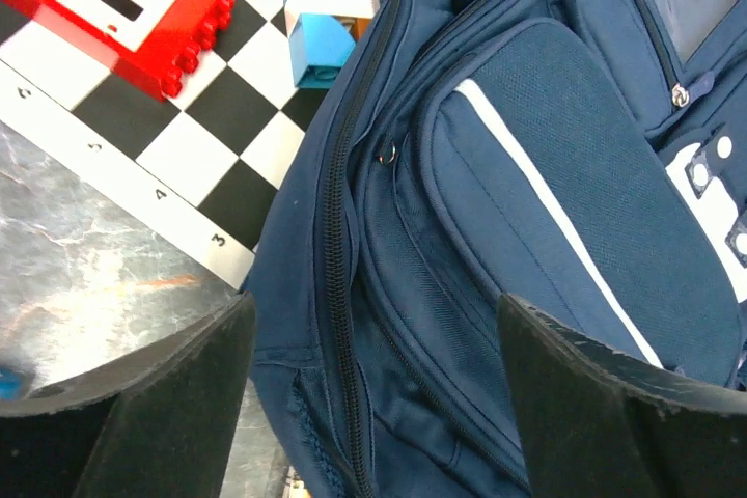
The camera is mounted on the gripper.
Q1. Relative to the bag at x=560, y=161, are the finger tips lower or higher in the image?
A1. lower

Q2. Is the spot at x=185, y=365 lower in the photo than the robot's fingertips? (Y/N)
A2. Y

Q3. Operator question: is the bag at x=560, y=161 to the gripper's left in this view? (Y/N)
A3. N

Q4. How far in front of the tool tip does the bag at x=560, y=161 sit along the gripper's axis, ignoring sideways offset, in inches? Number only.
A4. 3.5

